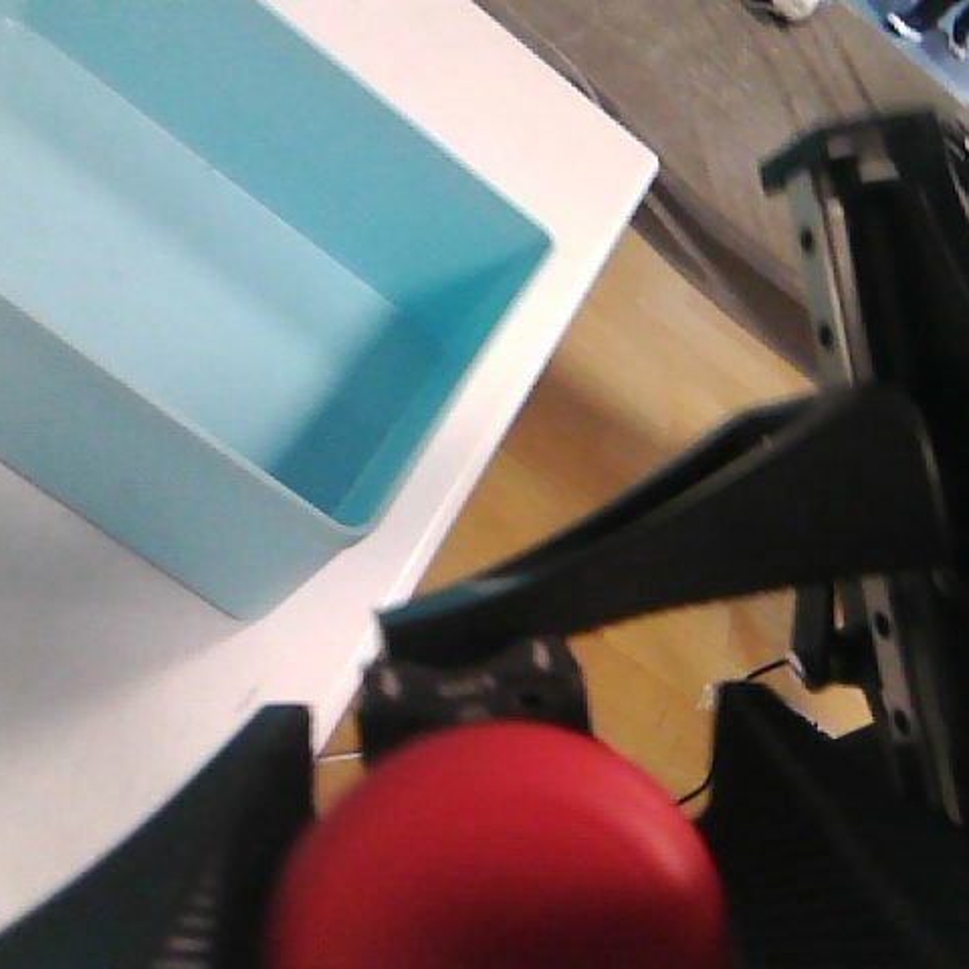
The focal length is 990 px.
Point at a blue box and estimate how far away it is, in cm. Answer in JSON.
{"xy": [198, 326], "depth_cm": 47.6}
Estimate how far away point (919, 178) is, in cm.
16.9
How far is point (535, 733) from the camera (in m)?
0.100
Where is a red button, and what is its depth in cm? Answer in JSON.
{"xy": [501, 858], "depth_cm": 9.2}
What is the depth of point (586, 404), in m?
1.603
